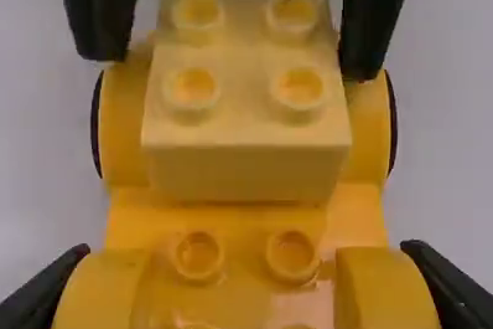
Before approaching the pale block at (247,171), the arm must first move 0.0 cm left and 2.7 cm up.
